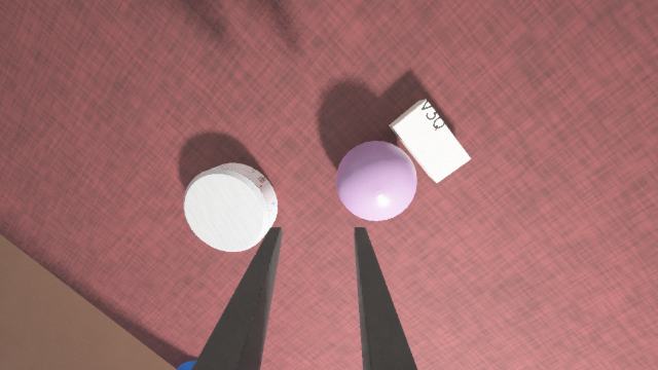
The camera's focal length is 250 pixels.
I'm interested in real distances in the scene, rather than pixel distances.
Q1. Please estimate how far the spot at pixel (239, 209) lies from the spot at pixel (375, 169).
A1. 13.2 centimeters

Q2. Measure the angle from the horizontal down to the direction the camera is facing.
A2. 73 deg

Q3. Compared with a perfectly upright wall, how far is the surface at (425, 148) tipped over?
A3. 90 deg

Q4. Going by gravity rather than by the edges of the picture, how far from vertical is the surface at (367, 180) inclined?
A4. 69 deg

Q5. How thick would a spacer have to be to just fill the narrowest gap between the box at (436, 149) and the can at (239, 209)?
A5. 12.8 centimeters

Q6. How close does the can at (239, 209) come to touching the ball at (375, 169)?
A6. 6.7 centimeters

